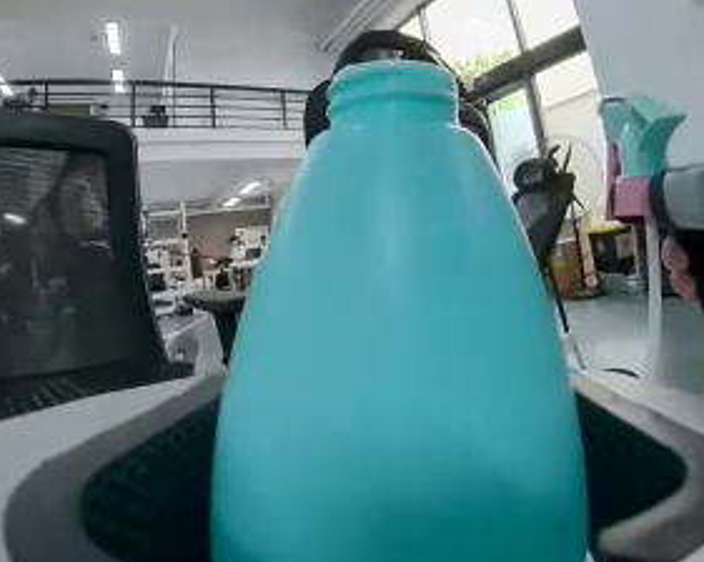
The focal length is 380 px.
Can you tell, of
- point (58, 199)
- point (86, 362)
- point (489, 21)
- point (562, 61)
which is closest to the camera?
point (58, 199)

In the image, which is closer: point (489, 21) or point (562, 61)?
point (562, 61)

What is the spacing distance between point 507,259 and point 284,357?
0.170 feet

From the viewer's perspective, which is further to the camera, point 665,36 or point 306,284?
point 665,36

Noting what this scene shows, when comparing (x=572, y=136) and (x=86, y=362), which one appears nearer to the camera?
(x=86, y=362)

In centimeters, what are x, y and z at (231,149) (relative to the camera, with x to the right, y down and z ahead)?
(-193.3, -200.4, 559.1)

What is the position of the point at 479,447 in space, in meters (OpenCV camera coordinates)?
(0.023, 0.032, 0.068)

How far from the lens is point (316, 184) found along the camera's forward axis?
0.087m

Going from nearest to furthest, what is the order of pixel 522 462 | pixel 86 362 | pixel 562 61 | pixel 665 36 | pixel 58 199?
pixel 522 462
pixel 58 199
pixel 86 362
pixel 665 36
pixel 562 61

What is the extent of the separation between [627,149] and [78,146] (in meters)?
0.506

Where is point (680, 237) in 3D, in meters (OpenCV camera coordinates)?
(0.169, -0.014, 0.154)

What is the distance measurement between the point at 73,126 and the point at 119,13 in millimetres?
6432

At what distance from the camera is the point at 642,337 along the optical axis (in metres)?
1.916

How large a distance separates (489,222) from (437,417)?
4.3 centimetres

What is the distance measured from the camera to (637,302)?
2.522 meters

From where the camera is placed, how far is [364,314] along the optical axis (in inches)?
2.92

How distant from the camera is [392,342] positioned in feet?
0.236

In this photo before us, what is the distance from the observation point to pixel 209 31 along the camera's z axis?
5113mm

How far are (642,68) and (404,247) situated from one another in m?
4.025

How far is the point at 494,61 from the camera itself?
422.4 centimetres

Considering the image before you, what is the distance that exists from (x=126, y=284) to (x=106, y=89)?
6375 mm

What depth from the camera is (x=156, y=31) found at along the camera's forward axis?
4.829 meters

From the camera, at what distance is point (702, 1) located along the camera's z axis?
1806 millimetres
